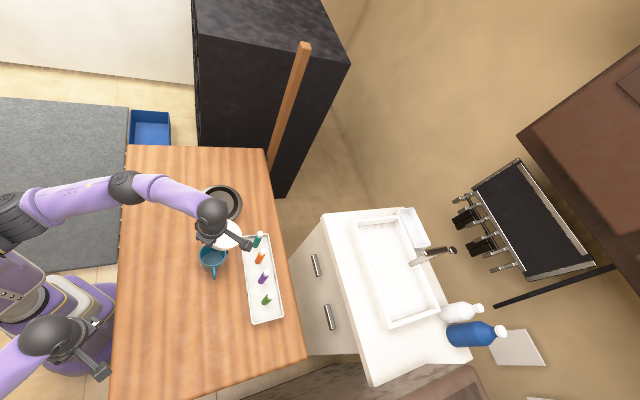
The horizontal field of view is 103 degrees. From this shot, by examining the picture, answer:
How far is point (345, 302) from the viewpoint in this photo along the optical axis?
3.563 ft

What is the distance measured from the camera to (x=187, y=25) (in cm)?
205.1

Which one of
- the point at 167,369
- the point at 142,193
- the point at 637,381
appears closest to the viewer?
the point at 142,193

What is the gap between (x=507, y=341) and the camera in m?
1.48

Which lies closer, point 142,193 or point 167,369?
point 142,193

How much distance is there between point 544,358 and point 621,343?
35.1 centimetres

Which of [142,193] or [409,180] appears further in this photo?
[409,180]

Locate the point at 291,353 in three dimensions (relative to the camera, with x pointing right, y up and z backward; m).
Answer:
(-0.104, -0.558, -0.934)

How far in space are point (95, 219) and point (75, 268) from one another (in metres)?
0.32

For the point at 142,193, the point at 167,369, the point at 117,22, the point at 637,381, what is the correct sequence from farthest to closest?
the point at 117,22, the point at 637,381, the point at 167,369, the point at 142,193

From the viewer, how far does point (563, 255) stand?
114.5 centimetres

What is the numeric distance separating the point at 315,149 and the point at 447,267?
1646 millimetres

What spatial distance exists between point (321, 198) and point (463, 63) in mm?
1466

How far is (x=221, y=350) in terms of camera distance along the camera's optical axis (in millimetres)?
865

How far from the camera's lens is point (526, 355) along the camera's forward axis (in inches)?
55.15

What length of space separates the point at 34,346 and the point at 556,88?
77.06 inches

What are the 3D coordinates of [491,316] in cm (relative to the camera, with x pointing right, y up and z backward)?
(105.5, -71.7, -158.0)

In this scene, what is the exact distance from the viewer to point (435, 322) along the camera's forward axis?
45.40 inches

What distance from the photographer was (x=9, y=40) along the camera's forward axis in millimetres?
1842

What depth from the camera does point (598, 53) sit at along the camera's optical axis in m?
1.11

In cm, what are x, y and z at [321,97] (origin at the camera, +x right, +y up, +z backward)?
(0.8, 54.7, -137.1)

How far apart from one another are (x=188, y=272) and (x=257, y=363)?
1.327 ft
